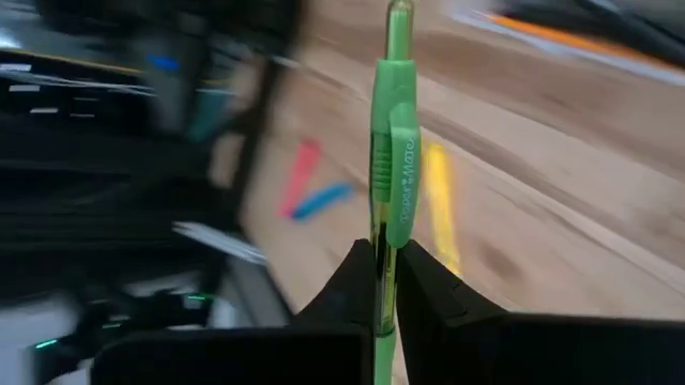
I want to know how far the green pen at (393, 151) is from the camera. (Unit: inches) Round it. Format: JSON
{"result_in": 3}
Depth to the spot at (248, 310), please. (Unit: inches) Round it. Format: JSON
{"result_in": 24}
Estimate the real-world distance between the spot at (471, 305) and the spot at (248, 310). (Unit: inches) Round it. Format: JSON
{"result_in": 24}
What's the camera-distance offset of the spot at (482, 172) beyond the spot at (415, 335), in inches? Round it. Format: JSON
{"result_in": 9}
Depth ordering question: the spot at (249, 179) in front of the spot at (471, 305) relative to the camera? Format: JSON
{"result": false}
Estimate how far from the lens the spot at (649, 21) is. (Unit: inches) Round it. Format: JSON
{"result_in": 8}
